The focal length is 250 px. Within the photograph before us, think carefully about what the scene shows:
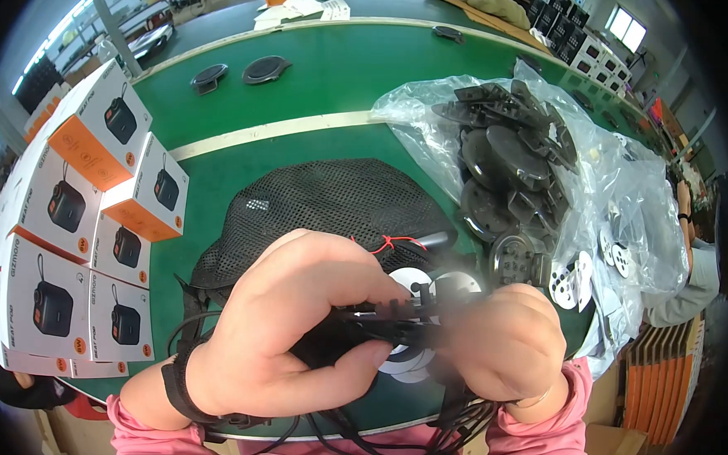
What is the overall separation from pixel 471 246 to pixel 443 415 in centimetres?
20.5

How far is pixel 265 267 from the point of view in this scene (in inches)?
3.84

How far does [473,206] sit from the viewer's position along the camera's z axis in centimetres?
29.2

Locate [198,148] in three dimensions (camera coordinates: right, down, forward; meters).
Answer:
(-0.261, -0.129, 0.329)

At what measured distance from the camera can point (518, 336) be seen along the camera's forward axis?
92 mm

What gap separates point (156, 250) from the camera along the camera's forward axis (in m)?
0.268

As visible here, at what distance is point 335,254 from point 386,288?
0.025 meters

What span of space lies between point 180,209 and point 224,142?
0.126 metres

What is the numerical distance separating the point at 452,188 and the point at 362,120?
6.62 inches

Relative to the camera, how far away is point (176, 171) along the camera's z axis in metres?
0.274

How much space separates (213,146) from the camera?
33.2 cm

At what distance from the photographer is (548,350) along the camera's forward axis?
0.091 metres

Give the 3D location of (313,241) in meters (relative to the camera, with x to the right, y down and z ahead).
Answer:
(-0.021, 0.006, 0.102)

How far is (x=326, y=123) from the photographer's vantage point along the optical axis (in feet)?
1.168

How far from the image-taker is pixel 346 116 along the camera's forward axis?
36.4 centimetres

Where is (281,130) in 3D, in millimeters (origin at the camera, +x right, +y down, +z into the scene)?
(-121, -147, 346)

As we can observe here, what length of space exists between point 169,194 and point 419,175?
1.083ft
